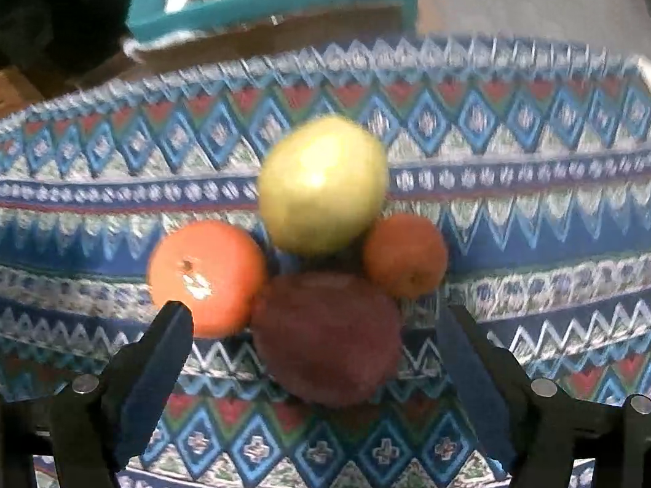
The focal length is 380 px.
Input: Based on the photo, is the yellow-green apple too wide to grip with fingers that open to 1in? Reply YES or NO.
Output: YES
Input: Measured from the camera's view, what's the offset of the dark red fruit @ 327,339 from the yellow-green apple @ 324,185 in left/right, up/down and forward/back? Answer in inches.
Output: right by 0.0, down by 2.6, back by 1.3
